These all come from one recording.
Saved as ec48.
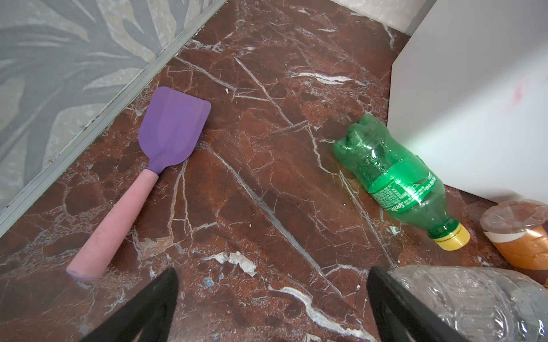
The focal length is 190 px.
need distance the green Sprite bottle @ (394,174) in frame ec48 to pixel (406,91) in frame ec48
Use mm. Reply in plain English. It's about 134 mm.
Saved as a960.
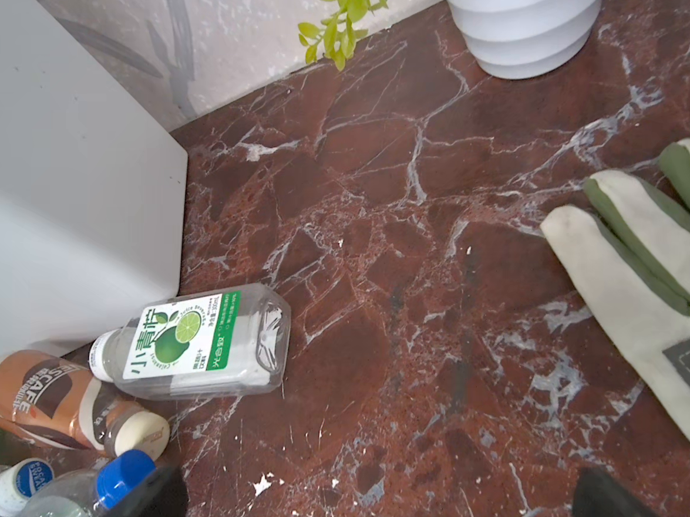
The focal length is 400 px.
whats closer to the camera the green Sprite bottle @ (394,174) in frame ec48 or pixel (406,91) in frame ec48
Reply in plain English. That's the green Sprite bottle @ (394,174) in frame ec48.
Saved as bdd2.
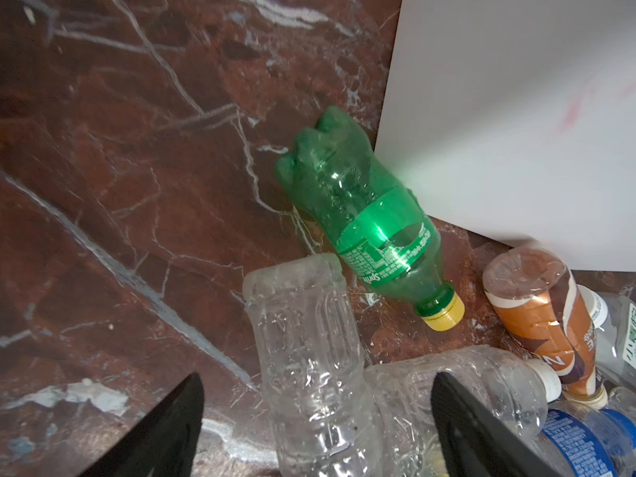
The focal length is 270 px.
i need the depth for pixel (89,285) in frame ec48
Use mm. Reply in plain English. Estimated at 182 mm.
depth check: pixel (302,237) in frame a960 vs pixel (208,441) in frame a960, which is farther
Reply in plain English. It's pixel (302,237) in frame a960.
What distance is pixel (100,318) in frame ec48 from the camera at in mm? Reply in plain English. Somewhere near 175 mm.
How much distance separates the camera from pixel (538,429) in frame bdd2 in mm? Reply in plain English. The depth is 178 mm.
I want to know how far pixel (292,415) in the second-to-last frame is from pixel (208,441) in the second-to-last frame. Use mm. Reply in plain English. Around 70 mm, point to point.
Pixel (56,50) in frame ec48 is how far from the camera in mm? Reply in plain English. About 226 mm.
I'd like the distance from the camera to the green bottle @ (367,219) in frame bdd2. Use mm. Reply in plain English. The camera is 157 mm from the green bottle @ (367,219) in frame bdd2.
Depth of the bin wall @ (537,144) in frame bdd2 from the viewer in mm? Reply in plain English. 116 mm from the camera.
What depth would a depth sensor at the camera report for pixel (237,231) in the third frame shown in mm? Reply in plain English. 187 mm.
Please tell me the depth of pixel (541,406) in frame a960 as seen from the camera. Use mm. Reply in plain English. 205 mm, roughly.
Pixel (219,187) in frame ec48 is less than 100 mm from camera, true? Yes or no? no
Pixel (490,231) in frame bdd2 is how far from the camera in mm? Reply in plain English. Estimated at 236 mm.
